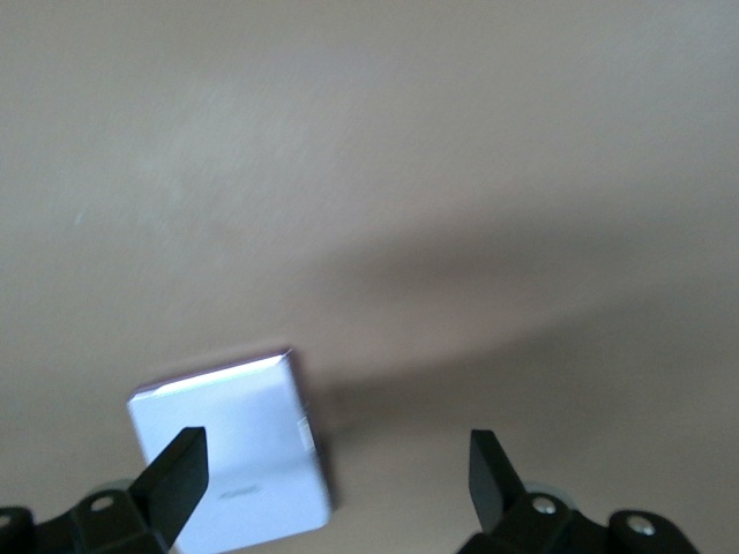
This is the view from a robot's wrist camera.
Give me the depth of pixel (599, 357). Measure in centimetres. Estimated at 21.0 cm.
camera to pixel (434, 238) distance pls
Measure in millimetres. About 205 mm.
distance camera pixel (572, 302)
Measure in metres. Close to 0.207 m.
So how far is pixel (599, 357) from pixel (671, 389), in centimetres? The distance is about 3.9 cm.
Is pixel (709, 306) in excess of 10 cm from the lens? yes
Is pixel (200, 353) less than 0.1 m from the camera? no
